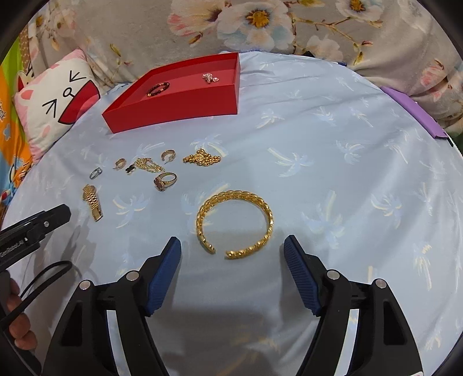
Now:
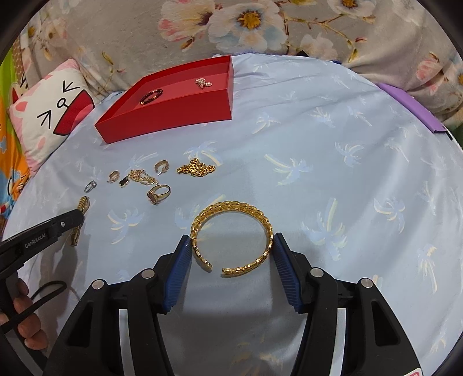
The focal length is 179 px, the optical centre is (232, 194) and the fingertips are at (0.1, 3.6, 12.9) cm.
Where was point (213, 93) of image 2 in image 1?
[220, 88]
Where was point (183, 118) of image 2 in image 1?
[190, 111]
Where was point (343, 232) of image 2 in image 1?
[341, 222]
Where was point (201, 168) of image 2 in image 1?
[207, 158]
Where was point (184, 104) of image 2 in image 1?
[192, 97]
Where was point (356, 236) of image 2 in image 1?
[354, 227]
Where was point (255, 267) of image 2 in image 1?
[256, 250]
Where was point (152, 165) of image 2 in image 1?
[158, 154]
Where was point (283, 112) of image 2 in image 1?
[287, 109]
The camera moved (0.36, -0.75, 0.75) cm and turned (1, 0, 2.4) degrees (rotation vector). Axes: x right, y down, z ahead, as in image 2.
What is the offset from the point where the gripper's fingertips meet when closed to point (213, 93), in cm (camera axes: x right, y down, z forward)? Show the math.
Same point in image 1: (220, 88)
Lens distortion: too large to triangulate
Depth by eye ~ 20.6 cm
Right of the camera ~ -2.5 cm
Down from the camera ~ -13.1 cm
From the fingertips = (right, down, depth) - fingertips = (-2.5, -13.1, 20.6) - (0.1, 3.6, 12.9) = (-2.6, -16.7, 7.7) cm
Between the fingers? no
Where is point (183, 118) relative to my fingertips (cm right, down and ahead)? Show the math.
Same point in image 1: (190, 111)
Lens distortion: too large to triangulate
Depth by eye ~ 23.7 cm
Right of the camera ~ -7.1 cm
Down from the camera ~ -11.0 cm
From the fingertips = (right, down, depth) - fingertips = (-7.1, -11.0, 23.7) - (0.1, 3.6, 12.9) = (-7.2, -14.6, 10.8) cm
Between the fingers? no
